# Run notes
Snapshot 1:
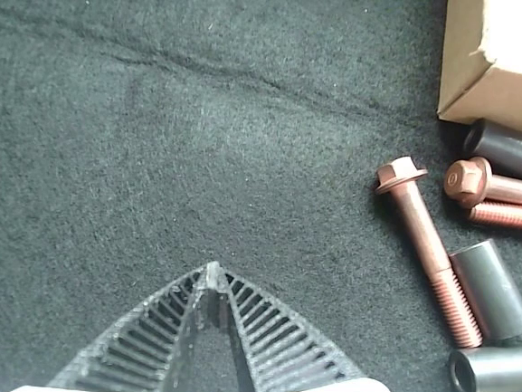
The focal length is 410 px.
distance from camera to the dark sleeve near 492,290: 15.0 centimetres
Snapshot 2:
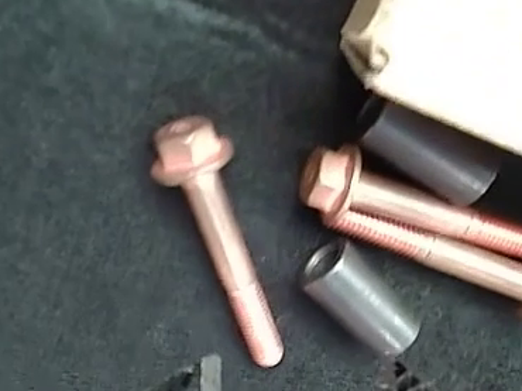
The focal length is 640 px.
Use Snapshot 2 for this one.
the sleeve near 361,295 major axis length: 3.7 centimetres
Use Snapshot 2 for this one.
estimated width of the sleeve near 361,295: 1.6 centimetres
